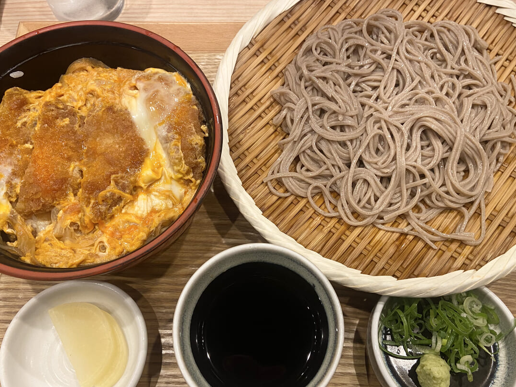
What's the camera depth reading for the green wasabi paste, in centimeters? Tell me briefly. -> That's 23.9 cm.
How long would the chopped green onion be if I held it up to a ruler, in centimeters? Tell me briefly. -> close to 6.8 cm
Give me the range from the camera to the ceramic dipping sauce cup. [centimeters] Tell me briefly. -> Maybe 25.2 cm.
